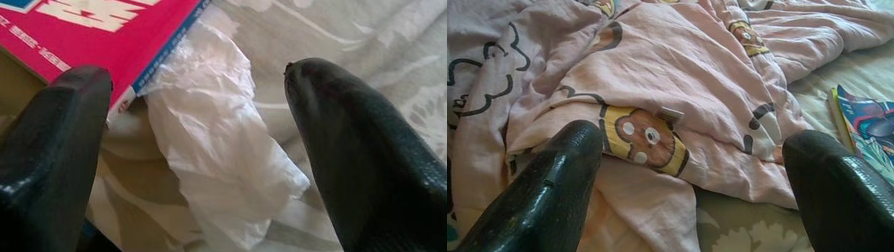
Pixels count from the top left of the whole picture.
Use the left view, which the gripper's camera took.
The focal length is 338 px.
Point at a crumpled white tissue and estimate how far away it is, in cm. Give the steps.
Location: (214, 132)
Endpoints: (176, 48), (266, 230)
Span in pixels = √((266 - 176)² + (230 - 48)²) = 203 px
True span ≈ 7.6 cm
Depth = focal length · true span / span in pixels = 338 · 7.6 / 203 = 12.7 cm
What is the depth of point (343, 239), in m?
0.075
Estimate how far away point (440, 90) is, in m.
0.167
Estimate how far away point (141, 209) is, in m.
0.138
